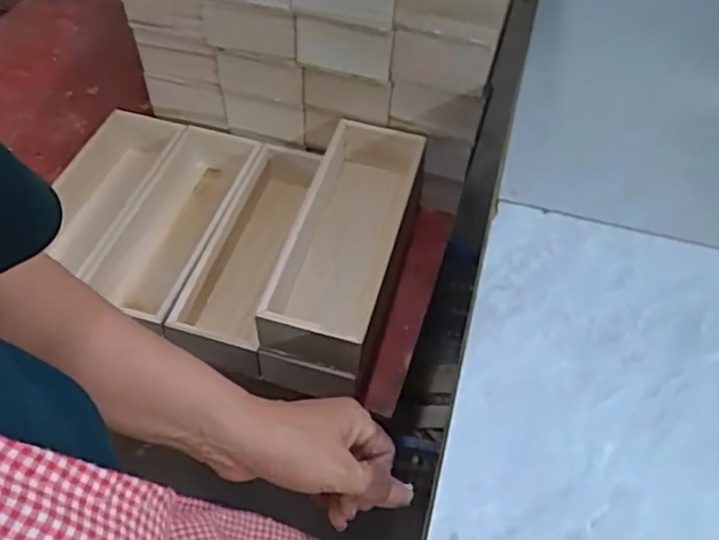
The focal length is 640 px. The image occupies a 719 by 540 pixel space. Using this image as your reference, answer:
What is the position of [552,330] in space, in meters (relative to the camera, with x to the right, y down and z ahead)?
(0.136, 0.042, 0.452)

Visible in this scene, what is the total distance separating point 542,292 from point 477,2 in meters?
0.294

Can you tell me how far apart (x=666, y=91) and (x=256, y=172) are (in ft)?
1.566

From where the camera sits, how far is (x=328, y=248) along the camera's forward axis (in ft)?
2.424

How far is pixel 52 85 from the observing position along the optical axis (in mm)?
984

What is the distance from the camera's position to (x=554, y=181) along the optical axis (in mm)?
532

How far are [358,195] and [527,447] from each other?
43.5 centimetres

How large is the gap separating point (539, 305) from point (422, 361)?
26.84 inches

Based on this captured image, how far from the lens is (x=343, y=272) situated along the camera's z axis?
2.311 feet

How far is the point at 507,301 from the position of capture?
1.522ft

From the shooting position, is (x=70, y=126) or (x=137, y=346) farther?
(x=70, y=126)

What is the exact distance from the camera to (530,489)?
0.379 metres

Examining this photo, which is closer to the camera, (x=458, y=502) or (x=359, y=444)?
(x=458, y=502)

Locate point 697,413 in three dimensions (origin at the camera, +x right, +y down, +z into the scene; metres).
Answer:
(0.219, 0.093, 0.415)

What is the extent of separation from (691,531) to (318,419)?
232mm

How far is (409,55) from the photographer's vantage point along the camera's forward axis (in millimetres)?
656

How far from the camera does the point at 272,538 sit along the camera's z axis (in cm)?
41.4

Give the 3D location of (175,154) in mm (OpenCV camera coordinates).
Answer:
(-246, -155, 858)

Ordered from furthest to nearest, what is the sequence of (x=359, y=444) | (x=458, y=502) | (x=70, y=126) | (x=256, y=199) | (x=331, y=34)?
(x=70, y=126) → (x=256, y=199) → (x=331, y=34) → (x=359, y=444) → (x=458, y=502)

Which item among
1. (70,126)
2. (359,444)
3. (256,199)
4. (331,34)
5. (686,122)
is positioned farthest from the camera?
(70,126)

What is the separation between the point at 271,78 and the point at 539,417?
50.6 cm

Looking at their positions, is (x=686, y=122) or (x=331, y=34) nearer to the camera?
(x=686, y=122)

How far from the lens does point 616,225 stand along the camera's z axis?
1.699 ft
